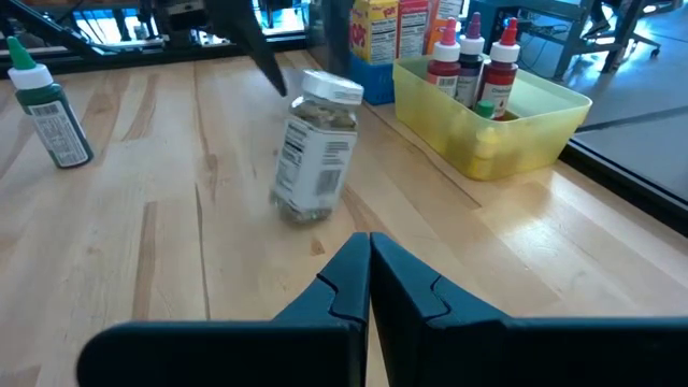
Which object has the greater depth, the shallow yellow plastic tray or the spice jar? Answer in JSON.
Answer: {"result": "shallow yellow plastic tray"}
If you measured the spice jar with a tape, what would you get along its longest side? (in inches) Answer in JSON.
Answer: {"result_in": 4.5}
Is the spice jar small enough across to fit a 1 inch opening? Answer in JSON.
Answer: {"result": false}
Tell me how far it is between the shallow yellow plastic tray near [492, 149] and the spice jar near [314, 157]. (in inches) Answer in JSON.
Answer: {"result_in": 6.5}
